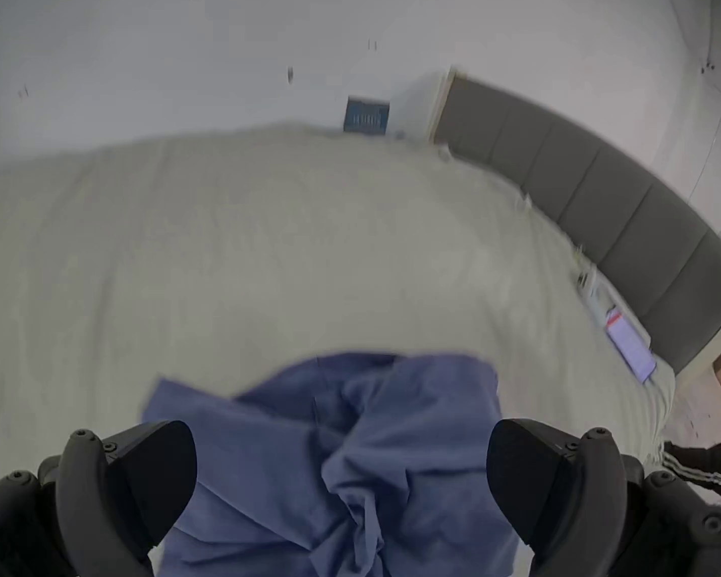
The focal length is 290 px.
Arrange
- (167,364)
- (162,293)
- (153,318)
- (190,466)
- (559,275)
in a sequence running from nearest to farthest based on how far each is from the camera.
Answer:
(190,466), (167,364), (153,318), (162,293), (559,275)

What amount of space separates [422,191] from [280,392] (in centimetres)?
53.0

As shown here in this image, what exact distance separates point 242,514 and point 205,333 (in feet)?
0.597

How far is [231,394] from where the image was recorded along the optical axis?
236 mm

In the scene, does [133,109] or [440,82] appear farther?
[440,82]

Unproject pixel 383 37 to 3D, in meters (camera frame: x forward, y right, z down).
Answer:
(0.759, 0.097, -0.893)

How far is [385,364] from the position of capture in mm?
289

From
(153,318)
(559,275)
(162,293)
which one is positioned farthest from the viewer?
(559,275)

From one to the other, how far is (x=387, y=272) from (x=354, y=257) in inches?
2.00

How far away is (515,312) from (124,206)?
682 mm

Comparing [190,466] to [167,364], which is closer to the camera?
[190,466]

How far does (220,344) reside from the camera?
26.6 centimetres

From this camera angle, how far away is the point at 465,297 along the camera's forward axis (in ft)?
1.332

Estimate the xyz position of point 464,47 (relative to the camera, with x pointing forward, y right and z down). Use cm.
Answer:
(86.0, 45.0, -99.4)

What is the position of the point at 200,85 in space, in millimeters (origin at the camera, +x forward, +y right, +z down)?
(659, -499, -649)

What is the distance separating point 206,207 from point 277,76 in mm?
660

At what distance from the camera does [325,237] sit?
42.3cm

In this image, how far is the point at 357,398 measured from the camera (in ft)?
0.821

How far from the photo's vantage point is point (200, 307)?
28.7cm

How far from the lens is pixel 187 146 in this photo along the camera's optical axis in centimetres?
59.0

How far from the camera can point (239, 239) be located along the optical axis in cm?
37.8

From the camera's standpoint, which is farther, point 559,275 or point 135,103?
point 135,103

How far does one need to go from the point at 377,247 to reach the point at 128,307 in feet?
1.156
